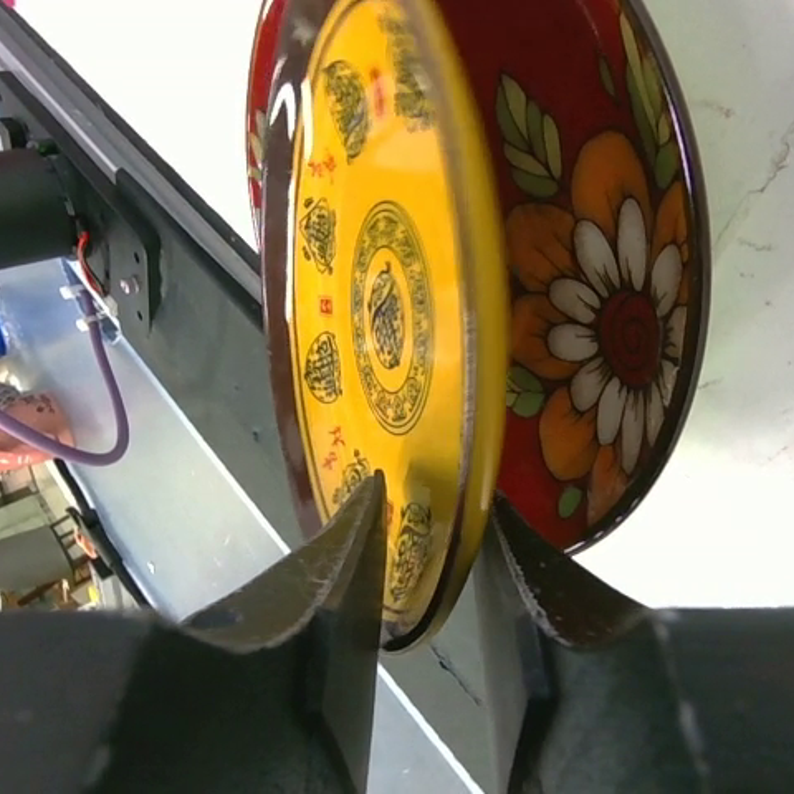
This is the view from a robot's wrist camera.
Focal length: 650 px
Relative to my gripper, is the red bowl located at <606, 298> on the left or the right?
That's right.
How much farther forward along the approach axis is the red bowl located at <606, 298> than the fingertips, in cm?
The red bowl located at <606, 298> is 0.8 centimeters ahead.
